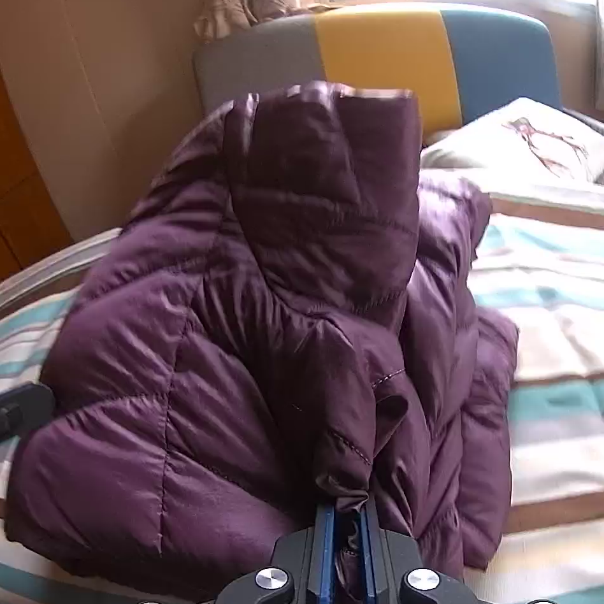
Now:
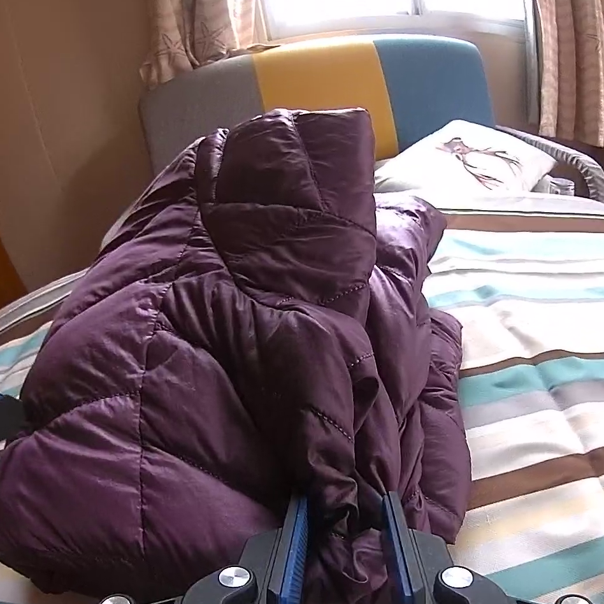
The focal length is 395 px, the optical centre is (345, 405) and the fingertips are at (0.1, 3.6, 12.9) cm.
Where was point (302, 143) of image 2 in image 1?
[342, 128]
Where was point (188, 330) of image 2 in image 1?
[218, 331]
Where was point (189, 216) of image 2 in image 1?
[220, 200]
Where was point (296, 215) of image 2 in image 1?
[332, 211]
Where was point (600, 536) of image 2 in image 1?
out of view
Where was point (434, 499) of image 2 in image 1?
[470, 522]
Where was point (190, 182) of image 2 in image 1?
[219, 158]
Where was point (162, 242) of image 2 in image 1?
[191, 227]
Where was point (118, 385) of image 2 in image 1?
[145, 386]
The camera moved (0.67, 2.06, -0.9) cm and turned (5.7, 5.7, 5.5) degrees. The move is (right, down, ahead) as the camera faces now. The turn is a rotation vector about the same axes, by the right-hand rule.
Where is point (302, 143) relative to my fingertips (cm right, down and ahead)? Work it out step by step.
Match in image 1: (342, 128)
Lens distortion: significant, but it mostly cancels in the depth
With the camera's turn undone = (342, 128) rotated by (-5.7, -5.7, -5.5) degrees = (281, 184)
Shift in y = 184 - 143 = 41 px
Pixels from centre = 184 - 405 = -221 px
Depth = (focal length * move down - pixels from centre * move ahead) / shift = (395 * 2.06 - (-221) * (-0.9)) / 41 = (813.7 - 198.9) / 41 = 614.8 / 41 = 15.0 cm
Right of the camera ≈ -2.0 cm
Down from the camera ≈ -12.0 cm
Offset = (right, down, depth) - fingertips = (-2.0, -12.0, 15.0) - (0.1, 3.6, 12.9) = (-2.1, -15.6, 2.1) cm
Between the fingers? no
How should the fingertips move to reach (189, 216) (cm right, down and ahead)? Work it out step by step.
Match in image 1: (220, 200)
Lens distortion: too large to triangulate
Depth ≈ 16.7 cm
Right of the camera ≈ -7.7 cm
Down from the camera ≈ -9.3 cm
Offset = (right, down, depth) - fingertips = (-7.7, -9.3, 16.7) - (0.1, 3.6, 12.9) = (-7.8, -12.9, 3.8) cm
Between the fingers? no
